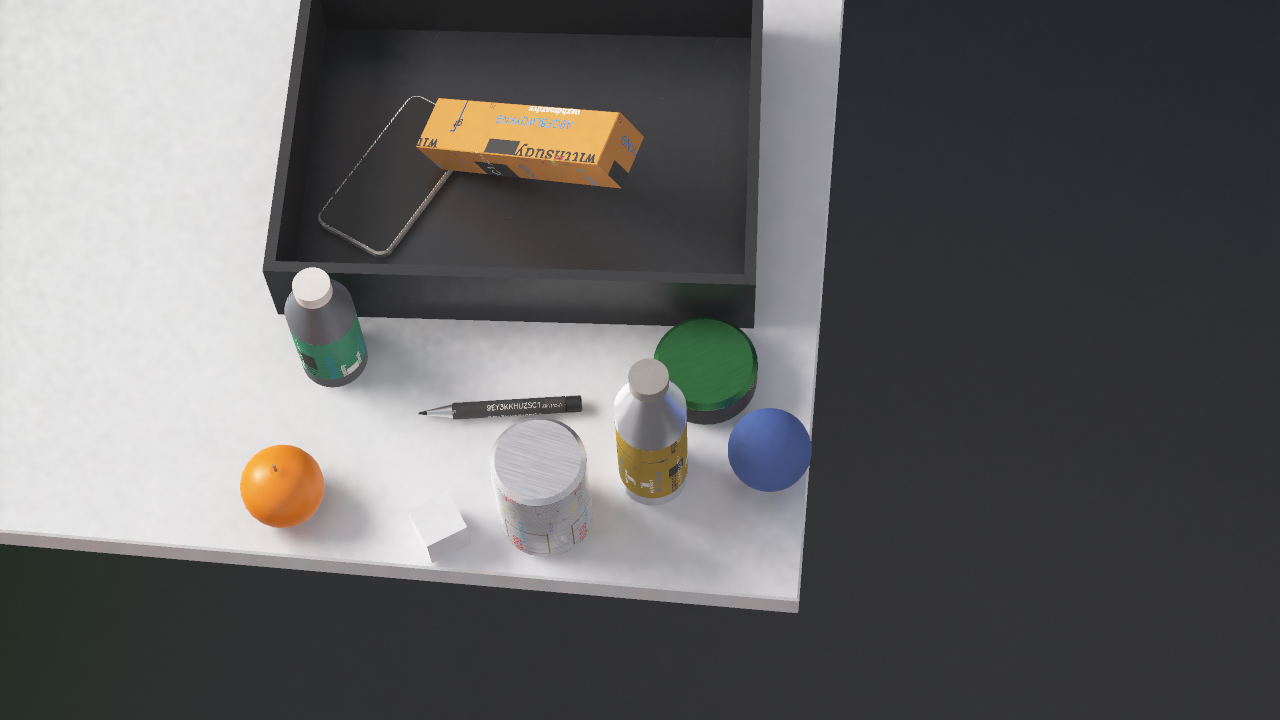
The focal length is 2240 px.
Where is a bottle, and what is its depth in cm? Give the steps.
Pixel: (325, 329)
Opposite edges: (292, 337), (356, 316)
Size in the image = sqrt((356 - 292)^2 + (337 - 316)^2) = 67 px
Physical size: about 5.3 cm
Distance from the camera = focal length * physical size / size in the image = 2240 * 5.3 / 67 = 177.2 cm
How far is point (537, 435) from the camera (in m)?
1.706
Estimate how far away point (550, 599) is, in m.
2.600
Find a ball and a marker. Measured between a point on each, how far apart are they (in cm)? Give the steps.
Ball: at (769, 449), depth: about 174.6 cm
Marker: at (508, 407), depth: about 182.5 cm
Offset in the image plane: about 21.0 cm
Depth offset = 182.5 - 174.6 = 7.9 cm
Straight-line distance = sqrt(offset in the image plane^2 + depth offset^2) = sqrt(21.0^2 + 7.9^2) = 22.4 cm
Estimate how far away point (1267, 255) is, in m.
2.782
